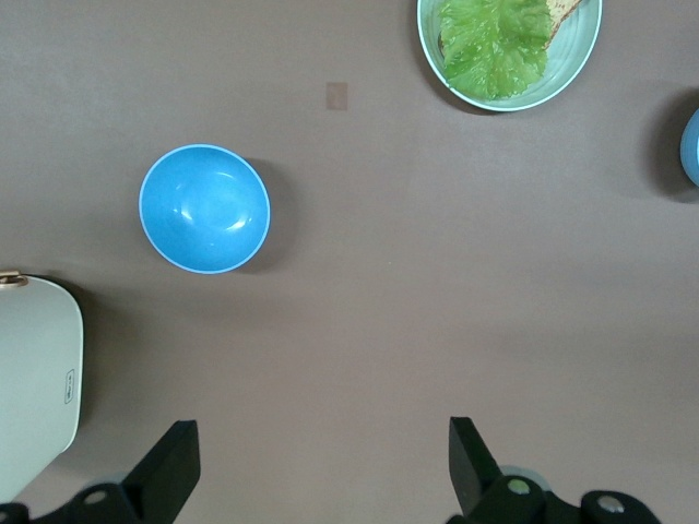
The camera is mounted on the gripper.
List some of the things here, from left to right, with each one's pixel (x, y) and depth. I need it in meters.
blue bowl: [203, 207], 0.488 m
green lettuce leaf: [493, 49], 0.439 m
light green plate: [569, 50], 0.464 m

